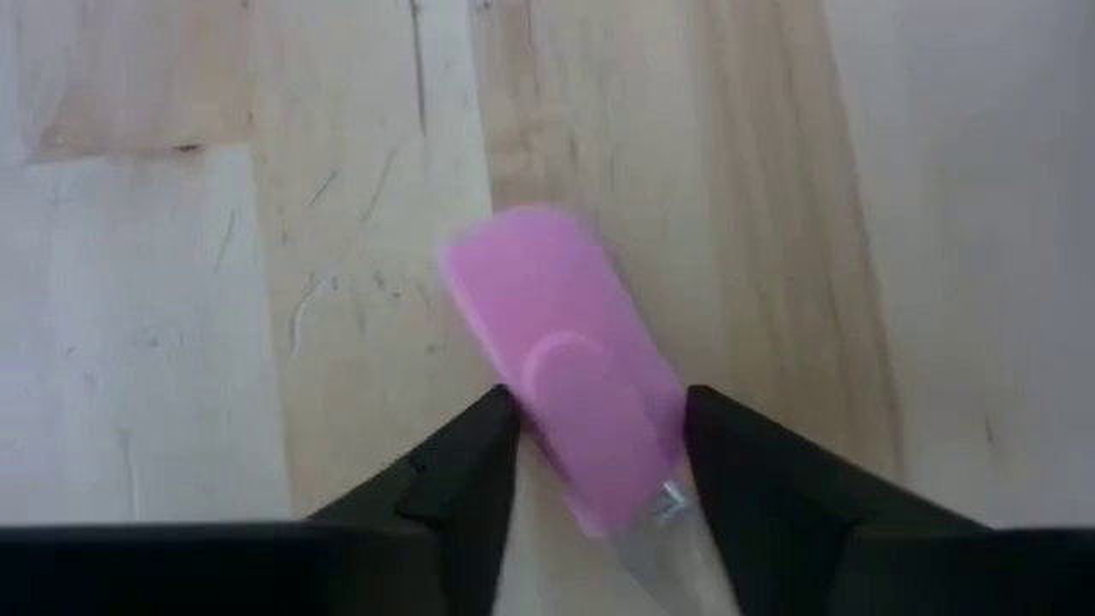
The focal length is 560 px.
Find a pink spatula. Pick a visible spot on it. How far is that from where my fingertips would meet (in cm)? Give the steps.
Where the fingertips would meet: pixel (603, 409), depth ≈ 11.0 cm
Pink spatula: pixel (556, 351), depth ≈ 9.9 cm
Ahead = object depth − fingertip depth = 9.9 − 11.0 = -1.1 cm
Right of the fingertips ≈ -0.9 cm
Down from the fingertips ≈ -1.2 cm
Straight-line distance = √(ahead² + right² + down²) = √((-1.1)² + (-0.9)² + (-1.2)²) = 1.9 cm
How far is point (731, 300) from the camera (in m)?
0.11
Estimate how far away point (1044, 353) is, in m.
0.11
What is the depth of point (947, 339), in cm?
10.9
